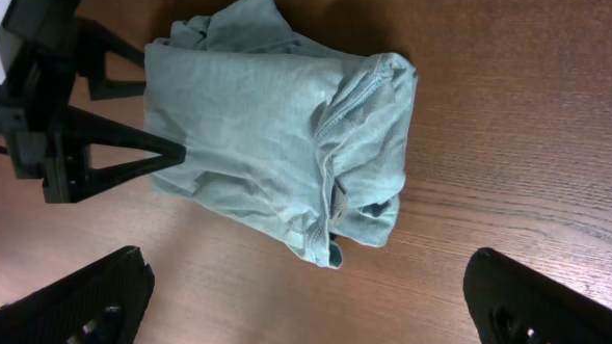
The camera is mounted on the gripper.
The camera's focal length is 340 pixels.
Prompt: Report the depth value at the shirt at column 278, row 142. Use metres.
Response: Maybe 0.227 metres.

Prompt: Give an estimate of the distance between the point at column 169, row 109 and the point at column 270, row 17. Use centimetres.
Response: It comes to 10.2 centimetres.

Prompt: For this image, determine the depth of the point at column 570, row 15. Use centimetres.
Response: Somewhere near 19.2 centimetres.

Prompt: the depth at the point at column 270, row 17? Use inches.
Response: Maybe 9.4 inches.

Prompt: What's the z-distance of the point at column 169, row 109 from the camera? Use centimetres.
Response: About 25.6 centimetres from the camera.

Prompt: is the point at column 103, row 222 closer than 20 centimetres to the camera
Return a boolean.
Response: false

